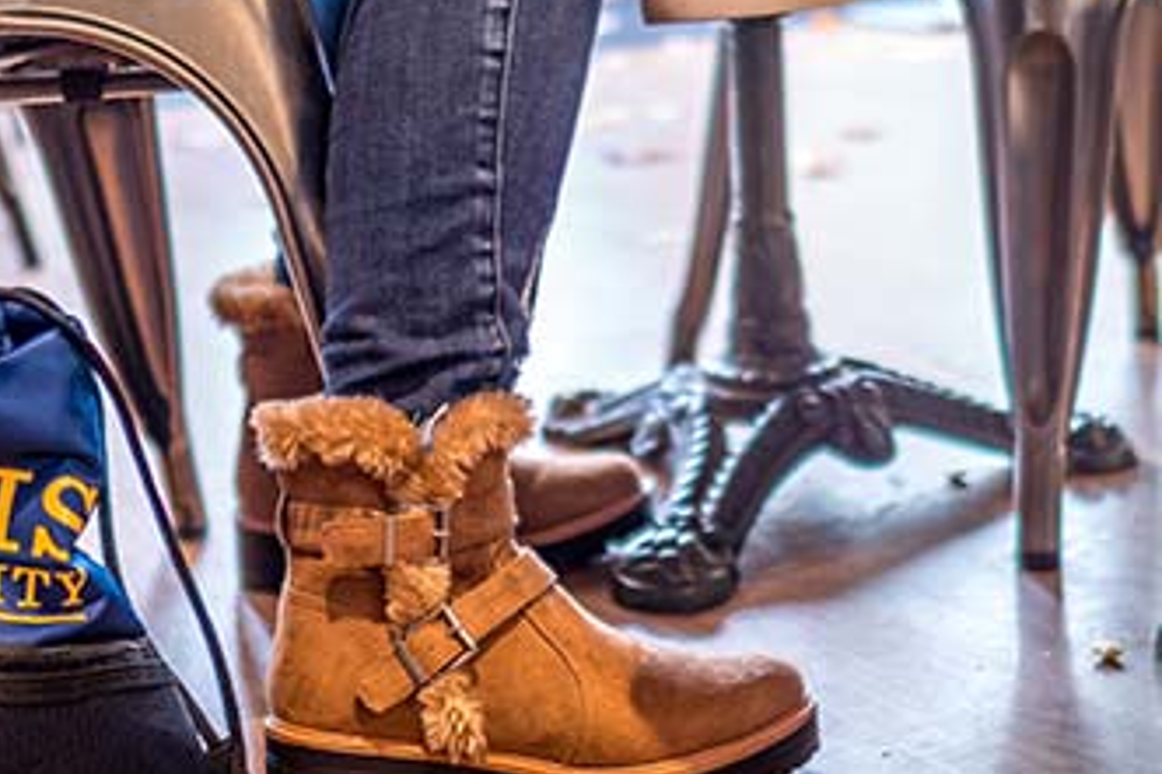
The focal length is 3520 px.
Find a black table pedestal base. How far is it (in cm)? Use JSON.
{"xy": [764, 450], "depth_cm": 236.5}
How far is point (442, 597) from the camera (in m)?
1.86
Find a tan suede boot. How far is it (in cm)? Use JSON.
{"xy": [474, 646], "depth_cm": 186.1}
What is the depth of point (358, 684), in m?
1.87
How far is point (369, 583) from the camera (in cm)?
187.5
